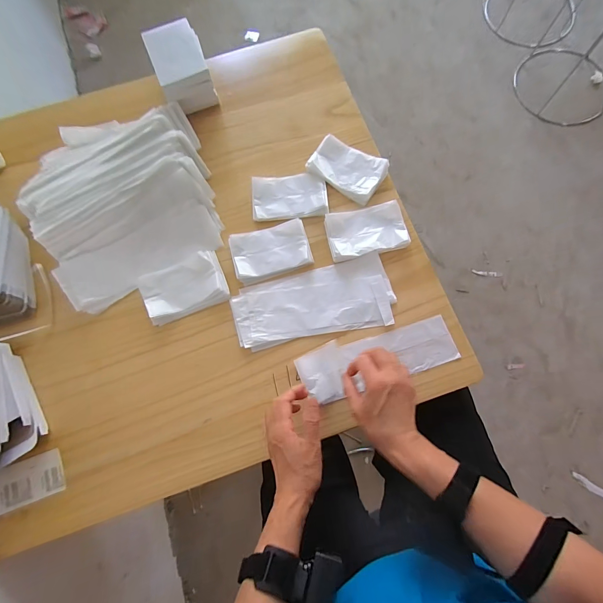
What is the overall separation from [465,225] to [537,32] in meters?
0.85

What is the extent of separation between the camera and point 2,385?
18.99 inches

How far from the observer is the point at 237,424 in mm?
492

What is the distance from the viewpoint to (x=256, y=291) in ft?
1.78

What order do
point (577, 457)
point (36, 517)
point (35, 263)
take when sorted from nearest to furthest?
point (36, 517) < point (35, 263) < point (577, 457)

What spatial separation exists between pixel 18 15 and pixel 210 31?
23.21 inches

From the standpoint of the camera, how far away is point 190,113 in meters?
0.60

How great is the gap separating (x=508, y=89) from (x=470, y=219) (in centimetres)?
51.6

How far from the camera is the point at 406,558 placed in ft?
1.13

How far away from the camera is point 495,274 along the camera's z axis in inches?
39.36

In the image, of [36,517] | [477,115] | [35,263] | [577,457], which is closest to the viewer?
[36,517]

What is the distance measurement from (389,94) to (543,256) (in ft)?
2.45

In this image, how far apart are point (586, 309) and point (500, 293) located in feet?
0.78

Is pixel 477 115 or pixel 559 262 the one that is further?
pixel 477 115

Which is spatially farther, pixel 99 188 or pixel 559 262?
pixel 559 262

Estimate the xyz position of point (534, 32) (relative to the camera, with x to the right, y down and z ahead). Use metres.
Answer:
(0.867, -1.004, 1.212)

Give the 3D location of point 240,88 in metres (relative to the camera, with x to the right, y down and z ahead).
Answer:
(-0.120, -0.422, 0.654)

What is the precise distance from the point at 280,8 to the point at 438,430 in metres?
1.56

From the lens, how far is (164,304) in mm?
535

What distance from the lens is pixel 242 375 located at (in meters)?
0.51

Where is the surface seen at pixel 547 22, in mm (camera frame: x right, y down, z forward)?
(900, -1022, 1188)

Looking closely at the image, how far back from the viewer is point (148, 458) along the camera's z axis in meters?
0.48

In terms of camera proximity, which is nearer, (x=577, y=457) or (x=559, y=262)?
(x=577, y=457)
